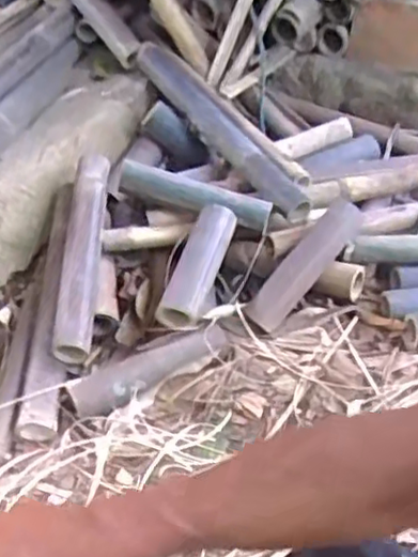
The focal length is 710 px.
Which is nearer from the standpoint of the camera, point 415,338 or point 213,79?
point 415,338

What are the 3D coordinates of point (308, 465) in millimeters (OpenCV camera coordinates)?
(59, 112, 416)

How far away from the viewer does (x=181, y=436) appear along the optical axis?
1.277 meters

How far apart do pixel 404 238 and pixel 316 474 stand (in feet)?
3.960

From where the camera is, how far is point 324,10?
1.950 metres

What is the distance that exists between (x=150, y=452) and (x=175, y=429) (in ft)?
0.222

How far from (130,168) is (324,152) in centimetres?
52.6

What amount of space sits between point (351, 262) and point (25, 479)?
794 millimetres

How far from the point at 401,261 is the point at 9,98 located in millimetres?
934

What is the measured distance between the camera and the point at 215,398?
1.354 m

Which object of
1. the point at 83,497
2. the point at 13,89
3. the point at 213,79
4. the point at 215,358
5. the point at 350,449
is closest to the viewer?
the point at 350,449

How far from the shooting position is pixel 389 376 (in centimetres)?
135.0

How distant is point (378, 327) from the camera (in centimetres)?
145.3

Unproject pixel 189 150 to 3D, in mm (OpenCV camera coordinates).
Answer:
(-45, -313, 1805)

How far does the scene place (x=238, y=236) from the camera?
5.357ft

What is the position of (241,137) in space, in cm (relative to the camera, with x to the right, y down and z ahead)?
(7.8, -33.1, 172.4)

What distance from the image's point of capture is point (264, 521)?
1.394ft

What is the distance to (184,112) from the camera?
70.23 inches

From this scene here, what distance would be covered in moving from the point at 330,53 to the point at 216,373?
1.093 meters

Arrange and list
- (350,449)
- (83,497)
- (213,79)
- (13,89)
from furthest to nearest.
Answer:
(213,79) → (13,89) → (83,497) → (350,449)

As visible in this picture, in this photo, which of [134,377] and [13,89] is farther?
[13,89]

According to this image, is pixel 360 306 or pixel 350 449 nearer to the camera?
pixel 350 449

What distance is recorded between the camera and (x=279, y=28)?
6.389 ft
